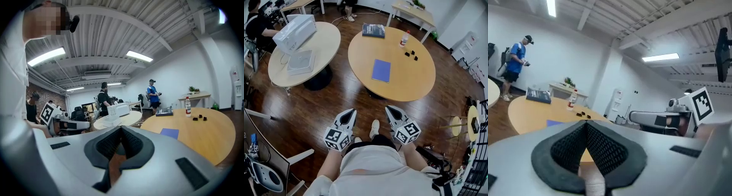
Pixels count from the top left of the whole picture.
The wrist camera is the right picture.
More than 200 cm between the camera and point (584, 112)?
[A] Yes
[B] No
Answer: B
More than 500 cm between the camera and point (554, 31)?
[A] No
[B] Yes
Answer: A
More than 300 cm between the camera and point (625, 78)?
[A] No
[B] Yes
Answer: B
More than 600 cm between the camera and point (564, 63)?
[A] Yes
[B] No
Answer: B
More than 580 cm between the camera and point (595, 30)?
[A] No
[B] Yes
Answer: A
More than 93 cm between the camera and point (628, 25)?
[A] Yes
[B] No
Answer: A
